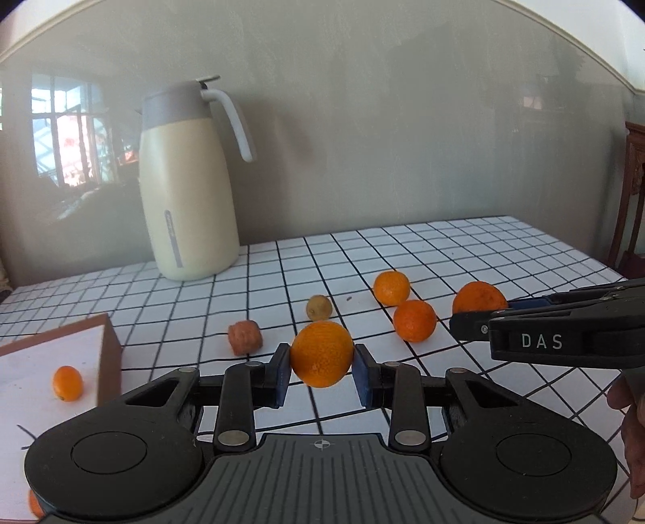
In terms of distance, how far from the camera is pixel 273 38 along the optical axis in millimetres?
382

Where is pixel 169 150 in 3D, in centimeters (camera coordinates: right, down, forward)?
(-19.0, -16.0, 31.6)

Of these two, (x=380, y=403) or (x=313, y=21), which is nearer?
(x=380, y=403)

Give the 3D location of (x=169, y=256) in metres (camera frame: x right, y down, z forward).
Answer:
(-0.204, -0.029, 0.367)

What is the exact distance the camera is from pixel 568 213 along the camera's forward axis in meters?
0.67

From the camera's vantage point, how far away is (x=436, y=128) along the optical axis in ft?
1.66

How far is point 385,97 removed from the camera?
1.522 feet

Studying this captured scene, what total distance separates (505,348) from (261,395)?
10.3 cm

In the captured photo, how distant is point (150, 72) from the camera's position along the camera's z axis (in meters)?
0.36

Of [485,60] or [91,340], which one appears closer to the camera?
[91,340]

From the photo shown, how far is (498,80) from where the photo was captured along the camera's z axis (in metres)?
0.47

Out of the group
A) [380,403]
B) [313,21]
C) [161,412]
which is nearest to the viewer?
[161,412]

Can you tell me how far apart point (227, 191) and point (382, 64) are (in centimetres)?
35.7

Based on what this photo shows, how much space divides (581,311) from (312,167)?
0.47 metres

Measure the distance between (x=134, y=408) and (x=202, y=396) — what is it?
28mm

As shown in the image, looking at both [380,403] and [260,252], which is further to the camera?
[260,252]

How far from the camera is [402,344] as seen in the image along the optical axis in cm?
26.0

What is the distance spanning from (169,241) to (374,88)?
42.1 cm

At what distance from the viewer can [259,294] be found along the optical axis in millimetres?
355

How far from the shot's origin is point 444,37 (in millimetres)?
420

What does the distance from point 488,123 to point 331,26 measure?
38.1 centimetres

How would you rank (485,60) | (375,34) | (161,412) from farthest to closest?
(485,60) > (375,34) > (161,412)

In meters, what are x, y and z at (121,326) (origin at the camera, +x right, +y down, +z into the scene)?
(-0.239, 0.056, 0.300)
